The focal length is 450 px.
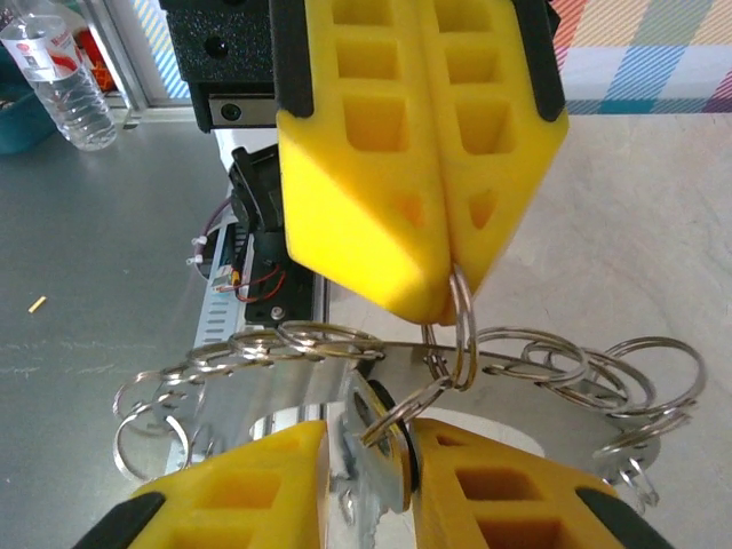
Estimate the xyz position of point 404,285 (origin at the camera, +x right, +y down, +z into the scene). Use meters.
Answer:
(0.007, 0.001, 0.071)

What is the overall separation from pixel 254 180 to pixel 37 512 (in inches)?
12.82

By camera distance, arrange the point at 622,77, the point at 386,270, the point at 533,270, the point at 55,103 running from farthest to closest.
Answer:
the point at 622,77 > the point at 55,103 > the point at 533,270 > the point at 386,270

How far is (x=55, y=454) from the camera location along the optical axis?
388 millimetres

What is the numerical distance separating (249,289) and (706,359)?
18.32 inches

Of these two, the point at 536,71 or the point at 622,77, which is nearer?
the point at 536,71

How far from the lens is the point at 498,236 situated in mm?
70

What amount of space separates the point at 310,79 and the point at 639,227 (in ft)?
1.92

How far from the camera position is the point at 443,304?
7.1cm

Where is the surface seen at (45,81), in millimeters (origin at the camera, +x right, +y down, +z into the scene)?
(-384, -236, 542)

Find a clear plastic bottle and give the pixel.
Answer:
[50,81]

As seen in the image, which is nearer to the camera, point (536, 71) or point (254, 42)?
point (536, 71)

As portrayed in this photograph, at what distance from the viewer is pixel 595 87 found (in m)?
0.70

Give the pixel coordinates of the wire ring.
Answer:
[461,332]

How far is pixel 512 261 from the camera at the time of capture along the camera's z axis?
51.4 centimetres

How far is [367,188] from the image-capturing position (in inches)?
2.70

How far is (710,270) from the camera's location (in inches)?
19.83

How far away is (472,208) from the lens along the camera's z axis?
72mm

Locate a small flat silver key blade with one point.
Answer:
(383,480)

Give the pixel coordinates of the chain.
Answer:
(287, 342)

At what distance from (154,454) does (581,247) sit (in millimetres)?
496
